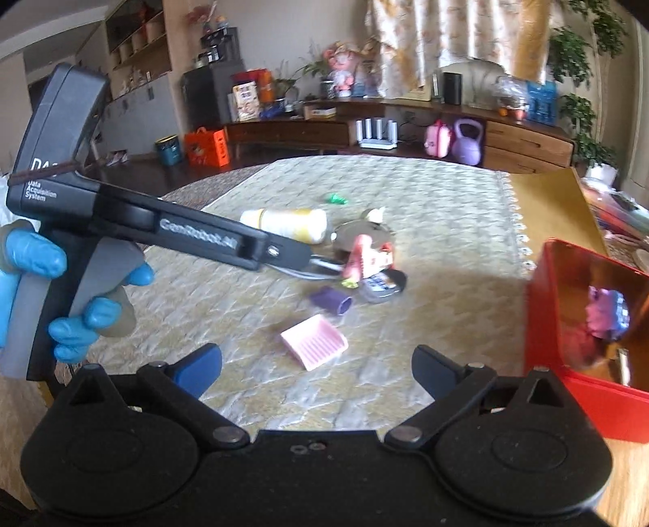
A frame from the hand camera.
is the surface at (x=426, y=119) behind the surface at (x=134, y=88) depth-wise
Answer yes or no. No.
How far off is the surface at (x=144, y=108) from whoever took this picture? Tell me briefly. About 2679 millimeters.
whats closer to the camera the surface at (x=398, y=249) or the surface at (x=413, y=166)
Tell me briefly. It looks like the surface at (x=398, y=249) is nearer.
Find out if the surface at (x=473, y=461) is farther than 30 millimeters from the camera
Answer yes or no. Yes.
